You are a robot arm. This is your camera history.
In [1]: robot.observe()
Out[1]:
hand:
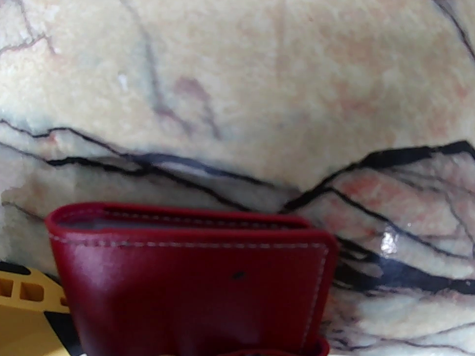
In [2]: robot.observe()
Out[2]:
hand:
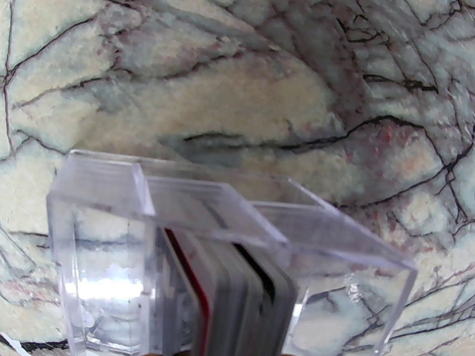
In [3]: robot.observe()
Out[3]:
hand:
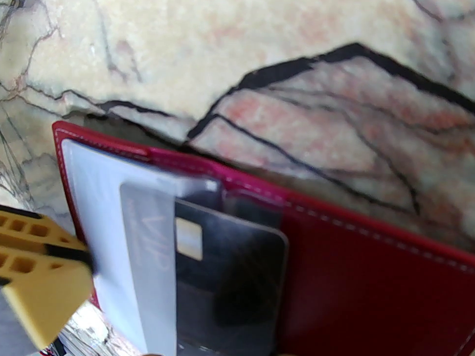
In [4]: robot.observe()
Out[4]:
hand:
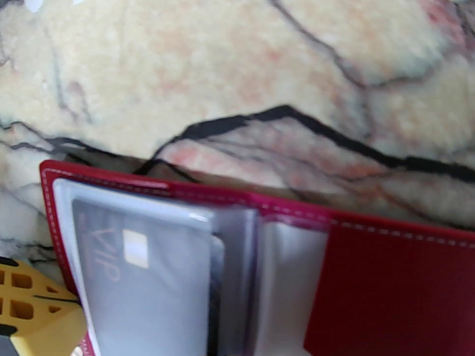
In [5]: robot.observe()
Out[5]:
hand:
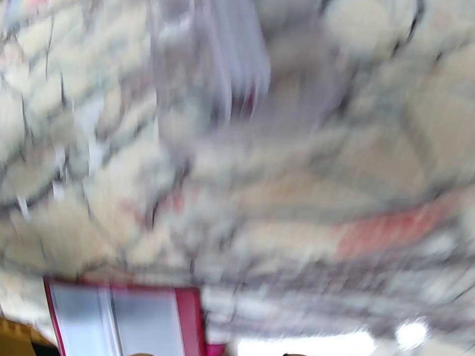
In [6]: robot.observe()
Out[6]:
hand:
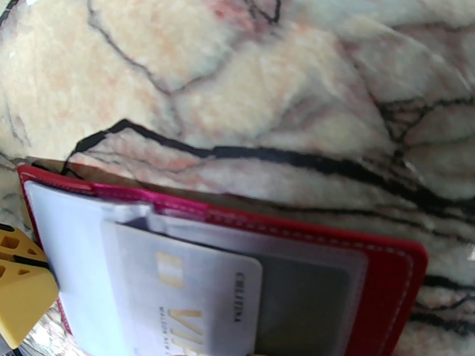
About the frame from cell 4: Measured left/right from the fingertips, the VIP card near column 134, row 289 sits one inch to the left.
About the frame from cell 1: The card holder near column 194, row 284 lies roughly one inch from the fingertips.
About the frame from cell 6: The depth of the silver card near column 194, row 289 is four inches.
